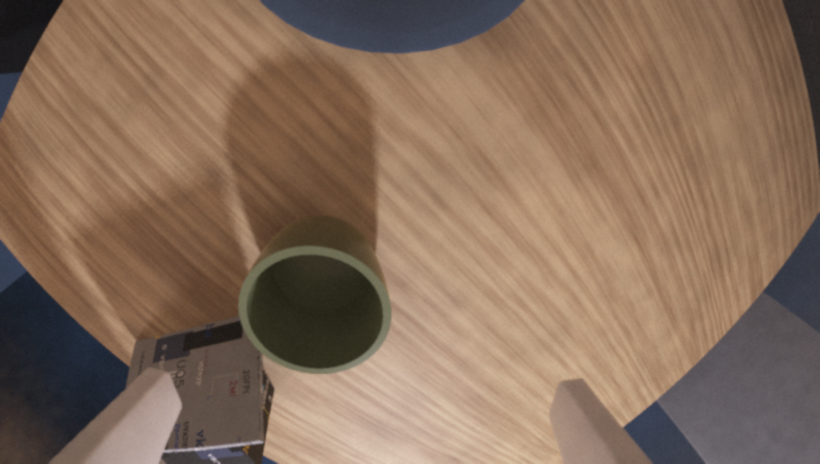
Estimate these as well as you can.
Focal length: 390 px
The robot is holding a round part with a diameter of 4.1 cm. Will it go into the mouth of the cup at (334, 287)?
Yes.

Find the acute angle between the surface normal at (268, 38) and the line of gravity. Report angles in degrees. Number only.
0

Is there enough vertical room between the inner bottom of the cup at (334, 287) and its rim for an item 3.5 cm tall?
Yes.

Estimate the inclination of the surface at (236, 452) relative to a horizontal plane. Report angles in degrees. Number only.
0

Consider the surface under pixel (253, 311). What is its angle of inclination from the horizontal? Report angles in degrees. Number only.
89

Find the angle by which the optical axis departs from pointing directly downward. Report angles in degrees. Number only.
23

